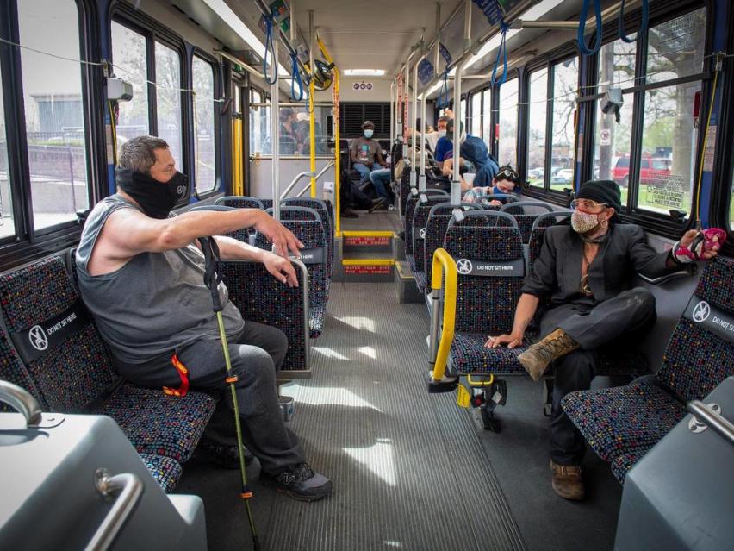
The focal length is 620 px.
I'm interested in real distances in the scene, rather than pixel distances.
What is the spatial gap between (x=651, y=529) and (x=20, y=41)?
346cm

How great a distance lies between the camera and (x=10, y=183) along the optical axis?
3151mm

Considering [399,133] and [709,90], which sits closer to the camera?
[709,90]

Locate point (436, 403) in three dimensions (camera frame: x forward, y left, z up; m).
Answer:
(3.84, -0.43, -0.79)

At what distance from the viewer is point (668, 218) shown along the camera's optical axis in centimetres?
423

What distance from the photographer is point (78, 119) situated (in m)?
3.96

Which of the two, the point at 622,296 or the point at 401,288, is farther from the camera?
the point at 401,288

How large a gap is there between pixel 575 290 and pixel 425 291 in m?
1.57

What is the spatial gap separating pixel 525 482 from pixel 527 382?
1311 mm

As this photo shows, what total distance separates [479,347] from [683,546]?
2.01m

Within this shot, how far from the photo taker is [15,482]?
936mm

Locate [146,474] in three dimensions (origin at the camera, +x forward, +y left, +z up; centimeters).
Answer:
(121, 43, -39)

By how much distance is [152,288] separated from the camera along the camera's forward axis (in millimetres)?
2526

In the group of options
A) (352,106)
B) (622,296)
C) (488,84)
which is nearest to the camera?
(622,296)

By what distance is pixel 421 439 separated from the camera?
132 inches

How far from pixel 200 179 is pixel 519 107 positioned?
4.26 metres

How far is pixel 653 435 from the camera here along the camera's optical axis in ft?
7.65

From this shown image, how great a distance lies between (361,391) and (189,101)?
402cm

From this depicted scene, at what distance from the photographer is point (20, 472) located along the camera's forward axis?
0.96m

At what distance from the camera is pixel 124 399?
8.37 feet

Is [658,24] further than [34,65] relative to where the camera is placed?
Yes

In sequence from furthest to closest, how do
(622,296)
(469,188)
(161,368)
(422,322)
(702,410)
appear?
1. (469,188)
2. (422,322)
3. (622,296)
4. (161,368)
5. (702,410)

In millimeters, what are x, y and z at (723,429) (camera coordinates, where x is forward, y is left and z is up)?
(1338, -765, -331)
